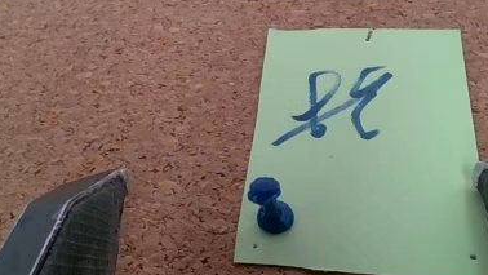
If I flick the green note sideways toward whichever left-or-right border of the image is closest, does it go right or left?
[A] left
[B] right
[B] right
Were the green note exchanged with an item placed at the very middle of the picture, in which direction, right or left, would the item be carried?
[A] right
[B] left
[A] right
